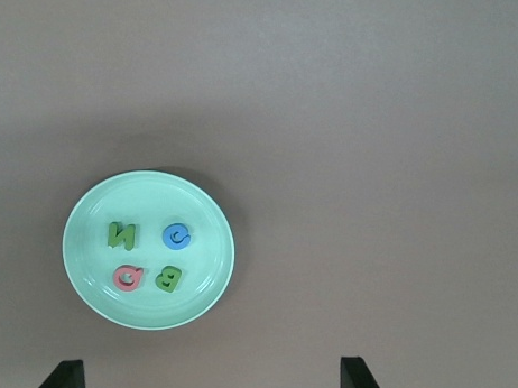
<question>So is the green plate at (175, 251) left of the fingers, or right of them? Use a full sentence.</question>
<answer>The green plate at (175, 251) lies to the gripper's left.</answer>
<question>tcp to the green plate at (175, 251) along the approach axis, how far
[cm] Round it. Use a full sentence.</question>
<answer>The forward offset of the green plate at (175, 251) from the gripper's fingertips along the tool axis is 36 cm.</answer>
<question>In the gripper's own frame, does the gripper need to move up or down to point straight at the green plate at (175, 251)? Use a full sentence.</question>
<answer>To aim directly at the green plate at (175, 251), the end effector must shift, in its own frame, down.</answer>
